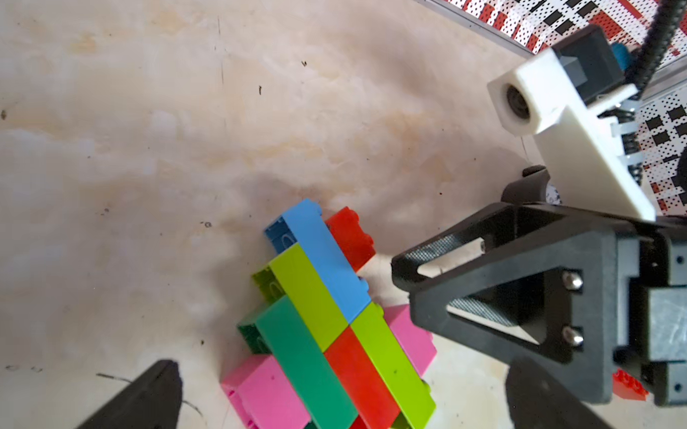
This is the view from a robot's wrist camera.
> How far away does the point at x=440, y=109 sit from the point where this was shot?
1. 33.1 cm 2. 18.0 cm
1.
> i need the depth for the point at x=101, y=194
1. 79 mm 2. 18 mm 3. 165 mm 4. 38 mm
3.
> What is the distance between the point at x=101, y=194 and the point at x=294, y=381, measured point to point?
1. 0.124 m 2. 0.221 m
1.
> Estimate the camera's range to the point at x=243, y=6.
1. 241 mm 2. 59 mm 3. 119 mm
1.
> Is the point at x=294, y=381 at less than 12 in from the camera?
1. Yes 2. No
1.
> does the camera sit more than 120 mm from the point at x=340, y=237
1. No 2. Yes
2.
